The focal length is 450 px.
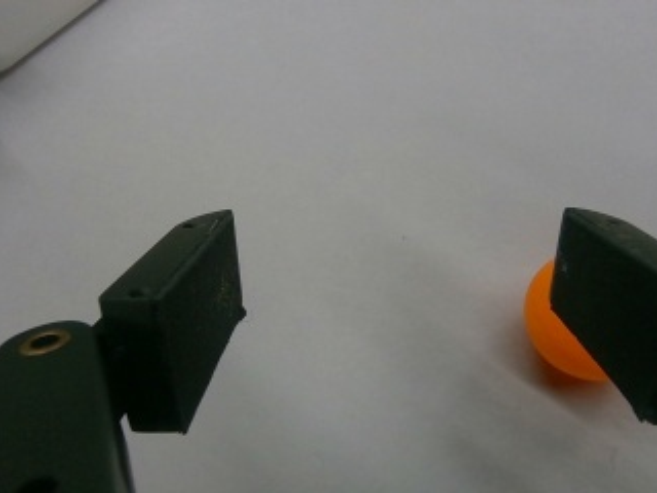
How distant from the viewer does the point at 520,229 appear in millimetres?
170

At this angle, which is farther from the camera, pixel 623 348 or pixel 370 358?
pixel 370 358

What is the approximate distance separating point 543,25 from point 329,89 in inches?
4.53

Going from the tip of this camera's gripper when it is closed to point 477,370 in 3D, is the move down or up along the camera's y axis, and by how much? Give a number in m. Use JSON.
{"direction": "down", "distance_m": 0.036}

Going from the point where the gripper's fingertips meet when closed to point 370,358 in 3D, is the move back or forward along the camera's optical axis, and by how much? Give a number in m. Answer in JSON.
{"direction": "forward", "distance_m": 0.049}

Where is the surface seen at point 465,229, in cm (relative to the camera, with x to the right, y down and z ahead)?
(5.5, -0.7, 17.7)

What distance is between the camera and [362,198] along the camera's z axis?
197 millimetres

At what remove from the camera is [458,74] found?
8.61 inches

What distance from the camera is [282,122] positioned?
0.766 ft

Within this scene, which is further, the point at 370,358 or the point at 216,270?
the point at 370,358

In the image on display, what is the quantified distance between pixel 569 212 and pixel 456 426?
8.3cm

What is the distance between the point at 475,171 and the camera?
0.620 ft

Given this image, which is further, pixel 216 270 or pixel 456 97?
pixel 456 97

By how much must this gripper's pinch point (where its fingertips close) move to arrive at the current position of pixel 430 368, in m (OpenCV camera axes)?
(0.018, 0.036, 0.042)

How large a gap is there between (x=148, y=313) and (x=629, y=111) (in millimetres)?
205

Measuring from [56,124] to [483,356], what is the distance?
281 millimetres

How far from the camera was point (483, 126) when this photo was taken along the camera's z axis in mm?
199

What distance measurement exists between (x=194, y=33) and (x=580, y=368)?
29.3 cm

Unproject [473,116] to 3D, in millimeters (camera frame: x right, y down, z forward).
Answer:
(68, -61, 204)

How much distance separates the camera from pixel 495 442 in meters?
0.137

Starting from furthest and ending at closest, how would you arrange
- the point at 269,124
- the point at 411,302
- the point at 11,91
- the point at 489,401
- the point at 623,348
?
the point at 11,91 → the point at 269,124 → the point at 411,302 → the point at 489,401 → the point at 623,348

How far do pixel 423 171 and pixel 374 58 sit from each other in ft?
0.275

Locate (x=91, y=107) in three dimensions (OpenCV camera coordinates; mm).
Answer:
(-145, -85, 285)

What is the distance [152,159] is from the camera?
24.5 cm

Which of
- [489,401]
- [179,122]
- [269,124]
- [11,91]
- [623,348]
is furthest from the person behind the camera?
[11,91]

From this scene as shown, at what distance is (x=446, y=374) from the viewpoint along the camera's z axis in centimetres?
15.1

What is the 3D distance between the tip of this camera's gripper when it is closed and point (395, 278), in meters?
0.064
